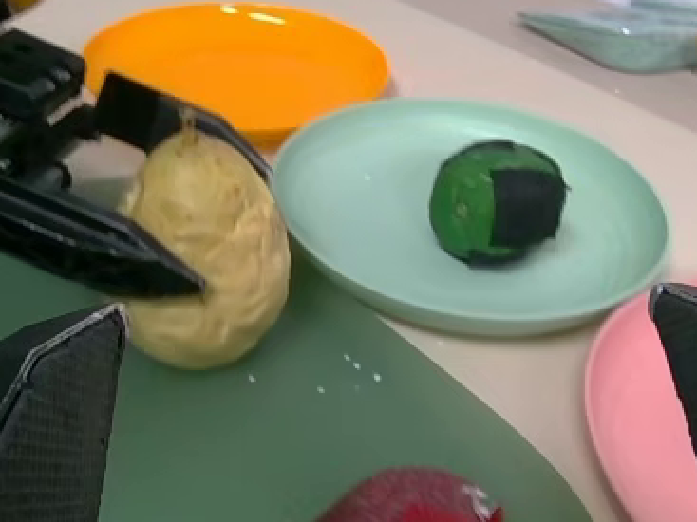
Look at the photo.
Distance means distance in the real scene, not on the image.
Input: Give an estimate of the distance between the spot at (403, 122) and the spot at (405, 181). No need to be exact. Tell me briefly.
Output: Approximately 48 mm.
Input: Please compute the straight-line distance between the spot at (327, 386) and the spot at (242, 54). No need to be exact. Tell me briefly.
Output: About 317 mm, straight-line.
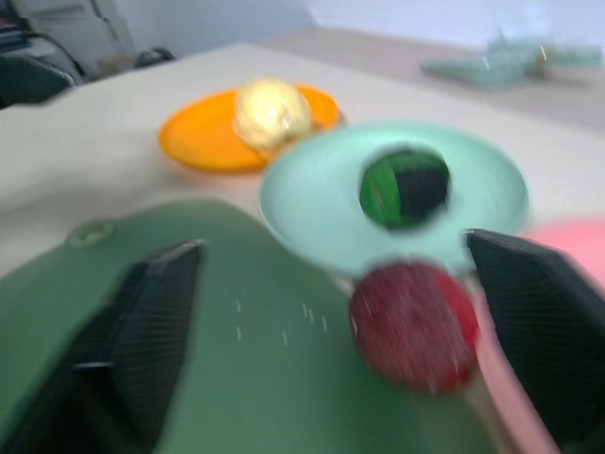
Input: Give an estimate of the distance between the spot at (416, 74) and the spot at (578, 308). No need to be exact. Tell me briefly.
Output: Approximately 520 mm.
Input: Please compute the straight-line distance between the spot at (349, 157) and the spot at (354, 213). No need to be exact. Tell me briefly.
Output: About 79 mm, straight-line.
